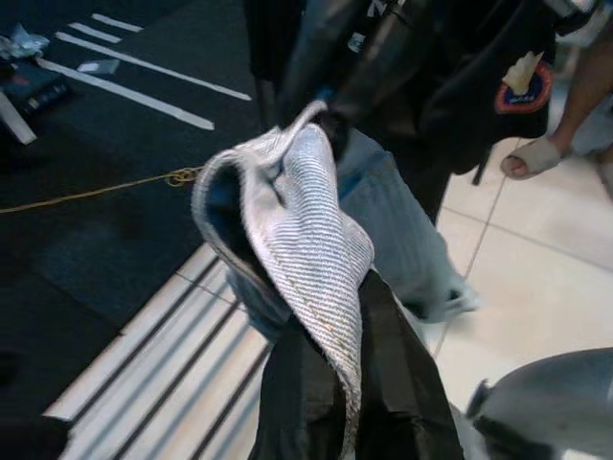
depth at the fabric at (306,220): 9 centimetres
point (14,288) distance from lens: 91 centimetres
camera-nearest of point (301,290) and point (92,355): Point (301,290)
estimated depth of point (133,407): 78 centimetres
